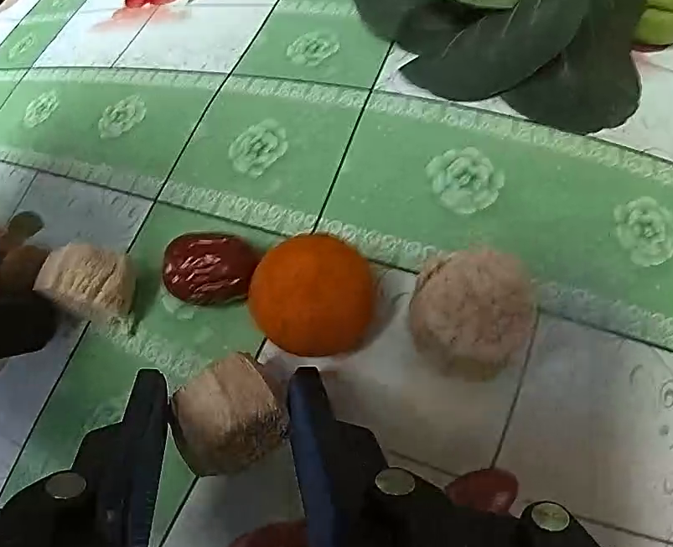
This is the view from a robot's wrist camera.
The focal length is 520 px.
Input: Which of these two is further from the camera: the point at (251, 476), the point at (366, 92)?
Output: The point at (366, 92).
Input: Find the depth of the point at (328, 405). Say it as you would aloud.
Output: One hundred five millimetres.
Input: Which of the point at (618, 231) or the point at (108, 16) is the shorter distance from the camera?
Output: The point at (618, 231).
